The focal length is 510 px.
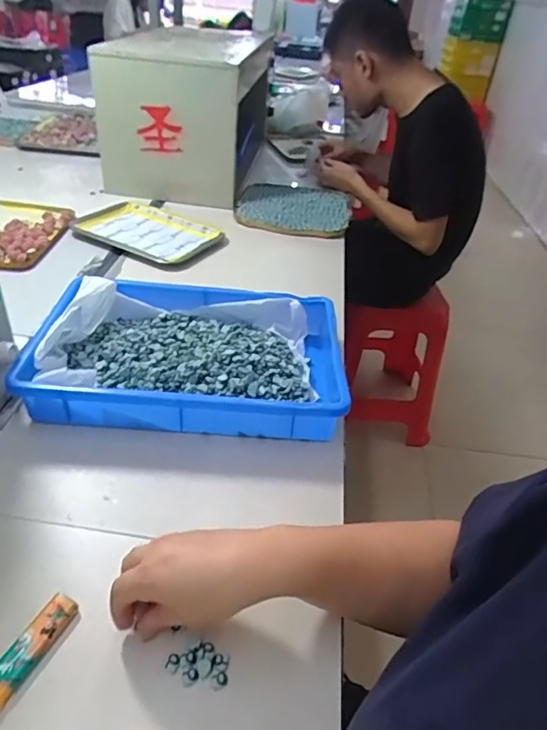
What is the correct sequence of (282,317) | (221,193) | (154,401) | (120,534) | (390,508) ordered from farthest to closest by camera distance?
1. (390,508)
2. (221,193)
3. (282,317)
4. (154,401)
5. (120,534)

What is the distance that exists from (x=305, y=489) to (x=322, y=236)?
67.0 centimetres

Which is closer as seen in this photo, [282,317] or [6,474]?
[6,474]

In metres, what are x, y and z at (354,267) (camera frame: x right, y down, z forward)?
(0.225, -0.270, 1.403)

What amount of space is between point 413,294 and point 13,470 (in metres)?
1.25

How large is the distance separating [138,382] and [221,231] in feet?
1.77

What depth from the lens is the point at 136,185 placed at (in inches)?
48.96

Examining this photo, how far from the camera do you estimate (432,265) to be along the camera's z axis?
55.91 inches

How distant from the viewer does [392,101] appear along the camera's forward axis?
1.29 meters

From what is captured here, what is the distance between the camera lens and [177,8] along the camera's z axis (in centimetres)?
172.8

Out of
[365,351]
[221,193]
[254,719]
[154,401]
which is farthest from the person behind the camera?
[365,351]

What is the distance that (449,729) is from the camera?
0.791ft

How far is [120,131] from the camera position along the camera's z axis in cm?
112.7

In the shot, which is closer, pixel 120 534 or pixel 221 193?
pixel 120 534

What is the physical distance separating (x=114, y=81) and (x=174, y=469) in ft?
2.88

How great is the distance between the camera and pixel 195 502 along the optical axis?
1.652 ft

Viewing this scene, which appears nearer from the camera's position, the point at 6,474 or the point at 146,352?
the point at 6,474

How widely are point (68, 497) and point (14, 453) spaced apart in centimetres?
8.9

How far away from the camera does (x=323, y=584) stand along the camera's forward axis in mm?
367

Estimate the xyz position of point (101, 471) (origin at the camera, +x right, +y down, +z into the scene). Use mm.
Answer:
(-176, 109, 519)

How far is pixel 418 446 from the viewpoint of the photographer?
1734mm

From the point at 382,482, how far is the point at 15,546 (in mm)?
1449

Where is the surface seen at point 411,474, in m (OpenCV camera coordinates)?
(0.476, 0.377, 1.750)
